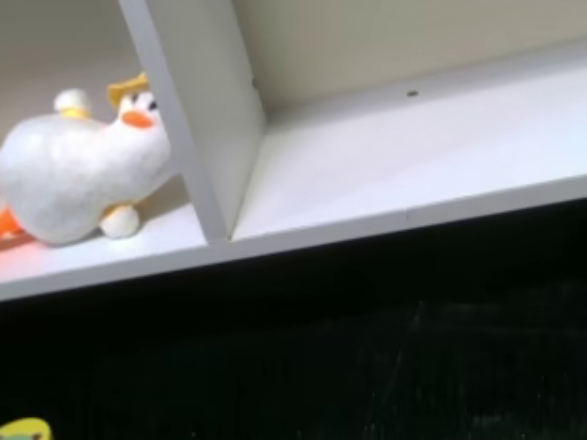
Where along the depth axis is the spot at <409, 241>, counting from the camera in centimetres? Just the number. 43.6
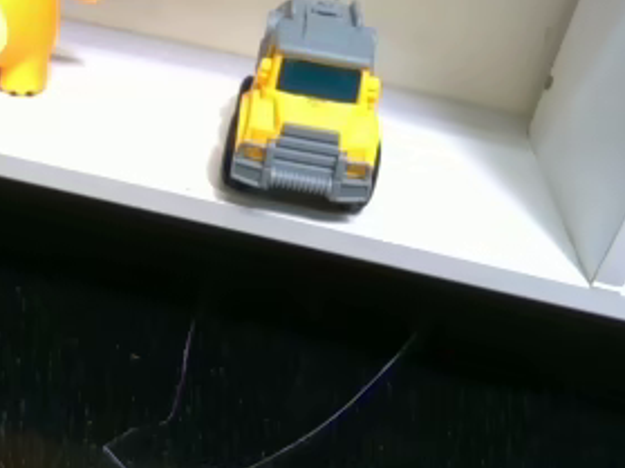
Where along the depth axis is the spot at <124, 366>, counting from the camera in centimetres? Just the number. 34.3
